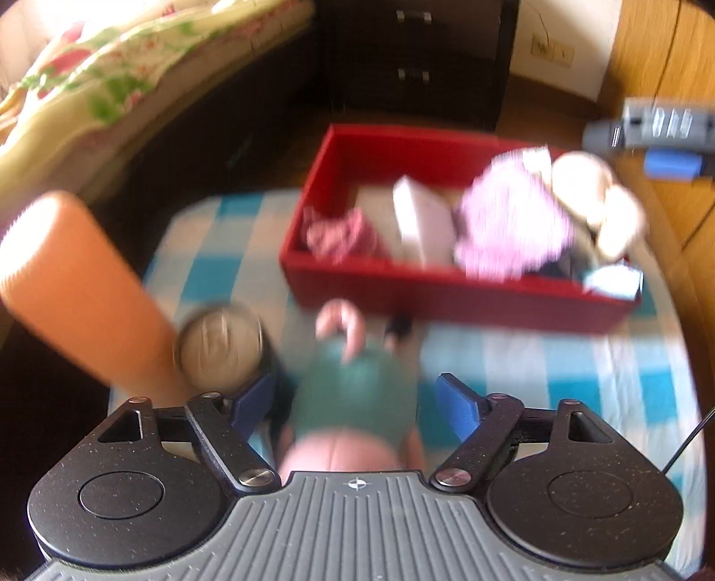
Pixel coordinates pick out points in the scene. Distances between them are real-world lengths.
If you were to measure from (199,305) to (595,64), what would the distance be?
4.808ft

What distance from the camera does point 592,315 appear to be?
21.7 centimetres

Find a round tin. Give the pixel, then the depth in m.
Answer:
[219, 344], 0.165 m

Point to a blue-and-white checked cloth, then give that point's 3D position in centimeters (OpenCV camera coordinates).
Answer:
[536, 371], at (14.6, 5.7, 24.0)

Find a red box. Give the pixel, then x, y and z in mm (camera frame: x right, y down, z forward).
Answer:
[446,286], at (61, -10, 218)

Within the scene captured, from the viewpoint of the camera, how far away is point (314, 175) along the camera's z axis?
0.27 meters

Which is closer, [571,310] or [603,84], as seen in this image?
[571,310]

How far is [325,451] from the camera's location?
0.14 m

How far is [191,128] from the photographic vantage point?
45.0 cm

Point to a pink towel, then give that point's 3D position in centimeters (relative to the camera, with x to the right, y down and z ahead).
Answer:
[513,224], at (12.4, -6.1, 23.7)

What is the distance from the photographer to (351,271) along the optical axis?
22.1cm

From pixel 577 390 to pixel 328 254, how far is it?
230 mm

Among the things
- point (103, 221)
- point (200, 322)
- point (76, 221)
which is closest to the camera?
point (76, 221)

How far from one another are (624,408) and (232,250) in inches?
15.88

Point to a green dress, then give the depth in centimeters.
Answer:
[353, 393], 16.7 centimeters

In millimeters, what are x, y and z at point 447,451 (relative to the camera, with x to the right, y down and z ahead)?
(65, 106, 215)

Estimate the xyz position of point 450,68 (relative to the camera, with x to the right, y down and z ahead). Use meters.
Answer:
(0.264, -0.652, 0.738)

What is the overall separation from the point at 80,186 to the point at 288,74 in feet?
1.95

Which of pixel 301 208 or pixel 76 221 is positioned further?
pixel 301 208

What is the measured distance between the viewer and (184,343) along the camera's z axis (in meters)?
0.17

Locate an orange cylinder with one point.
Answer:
(76,286)

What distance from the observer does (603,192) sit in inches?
8.01

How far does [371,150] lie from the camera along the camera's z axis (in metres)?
0.33
